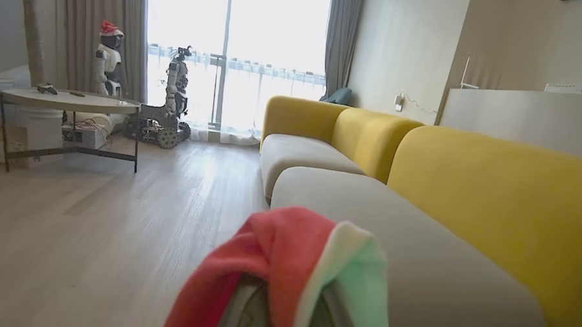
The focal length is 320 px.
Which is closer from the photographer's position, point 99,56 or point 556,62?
point 556,62

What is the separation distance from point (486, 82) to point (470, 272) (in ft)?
5.057

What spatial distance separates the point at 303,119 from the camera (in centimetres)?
288.7

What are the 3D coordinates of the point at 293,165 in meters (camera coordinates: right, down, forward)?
(0.011, 0.012, 1.810)

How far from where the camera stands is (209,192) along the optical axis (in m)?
2.121

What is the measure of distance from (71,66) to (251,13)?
2001mm

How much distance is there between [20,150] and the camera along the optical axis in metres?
1.924

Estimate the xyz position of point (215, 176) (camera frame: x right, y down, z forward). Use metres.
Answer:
(-0.590, 0.102, 2.498)

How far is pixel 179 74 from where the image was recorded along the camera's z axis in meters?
3.176

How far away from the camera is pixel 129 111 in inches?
83.59

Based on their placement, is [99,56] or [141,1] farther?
[141,1]

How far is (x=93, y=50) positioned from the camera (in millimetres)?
3320

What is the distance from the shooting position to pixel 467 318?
2.223 feet

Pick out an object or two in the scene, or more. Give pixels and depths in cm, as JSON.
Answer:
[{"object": "round table", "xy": [71, 100], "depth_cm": 197.7}]

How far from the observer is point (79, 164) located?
226.2cm

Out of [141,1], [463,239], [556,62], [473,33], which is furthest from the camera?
[141,1]

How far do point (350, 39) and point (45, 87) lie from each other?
119.53 inches

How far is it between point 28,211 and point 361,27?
138.19 inches
